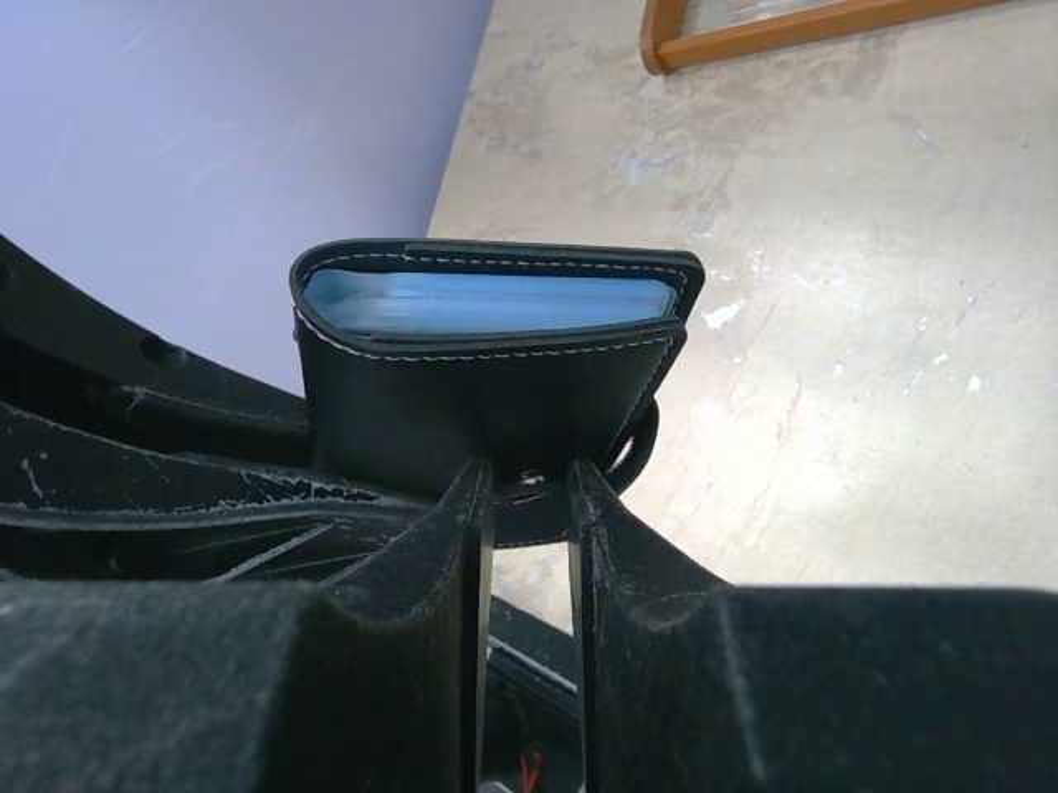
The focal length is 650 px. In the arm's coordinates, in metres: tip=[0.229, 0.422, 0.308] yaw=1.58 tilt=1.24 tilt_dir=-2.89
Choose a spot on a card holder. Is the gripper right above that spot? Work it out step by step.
Card holder: at (534, 389)
Spot straight below the gripper: (534, 473)
Error right in the image ≈ 0.020 m
Error up in the image ≈ 0.011 m
Image right, in the arm's axes = (cos(yaw), sin(yaw)) = (cos(1.58), sin(1.58)) = (-0.009, 1.000)
Image up, in the arm's axes = (-sin(yaw), cos(yaw)) = (-1.000, -0.009)
Move = error right × image right + error up × image up = 0.020 × (-0.009, 1.000) + 0.011 × (-1.000, -0.009) = (-0.011, 0.020) m
Target = tip + move = (0.229, 0.422) + (-0.011, 0.020) = (0.218, 0.442) m
Distance to move = √((-0.011)² + 0.020²) = 0.023 m
Lined up (within 0.02 m)? 0.023 ≥ 0.02, so no
